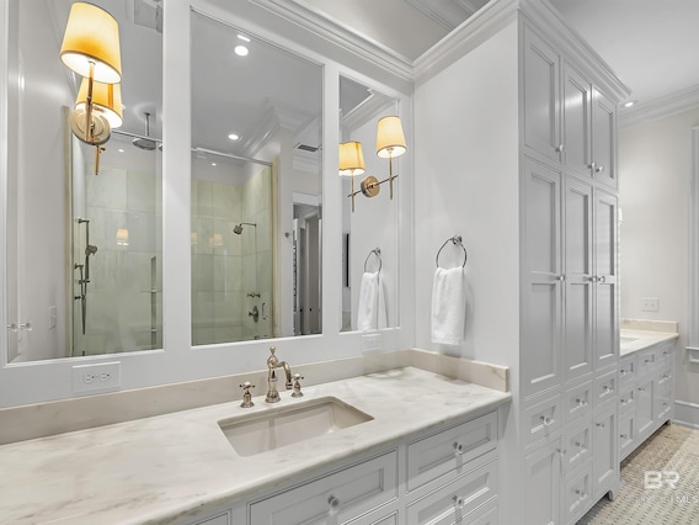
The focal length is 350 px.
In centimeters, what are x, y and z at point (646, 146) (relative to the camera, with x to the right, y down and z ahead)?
(286, -112, 353)

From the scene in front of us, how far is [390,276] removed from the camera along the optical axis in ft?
6.32

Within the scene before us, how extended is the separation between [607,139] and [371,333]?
1.84 m

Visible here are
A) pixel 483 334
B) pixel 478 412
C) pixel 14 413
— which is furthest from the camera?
pixel 483 334

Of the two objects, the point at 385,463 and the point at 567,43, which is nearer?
the point at 385,463

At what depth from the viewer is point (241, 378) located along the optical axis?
1.37 metres

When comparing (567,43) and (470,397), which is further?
(567,43)

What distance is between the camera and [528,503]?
156 cm

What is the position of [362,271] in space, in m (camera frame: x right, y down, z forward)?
(0.06, 0.05, 1.83)

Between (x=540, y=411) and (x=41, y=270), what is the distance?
2025 mm

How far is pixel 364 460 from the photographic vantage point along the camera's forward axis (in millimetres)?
1057

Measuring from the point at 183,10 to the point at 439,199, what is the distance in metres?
1.37

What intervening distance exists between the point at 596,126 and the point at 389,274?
146 cm

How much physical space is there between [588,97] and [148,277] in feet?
7.78

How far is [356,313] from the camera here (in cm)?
179

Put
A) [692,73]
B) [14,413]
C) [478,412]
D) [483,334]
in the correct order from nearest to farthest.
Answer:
[14,413] < [478,412] < [483,334] < [692,73]

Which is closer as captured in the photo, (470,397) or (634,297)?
(470,397)

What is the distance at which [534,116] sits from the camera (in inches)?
63.3

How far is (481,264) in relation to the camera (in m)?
1.64

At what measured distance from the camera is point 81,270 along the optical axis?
113 cm

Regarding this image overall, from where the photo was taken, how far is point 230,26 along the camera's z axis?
4.59 ft

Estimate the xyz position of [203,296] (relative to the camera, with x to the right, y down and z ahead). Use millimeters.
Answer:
(-579, 134, 1351)

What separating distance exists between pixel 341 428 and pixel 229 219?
37.4 inches
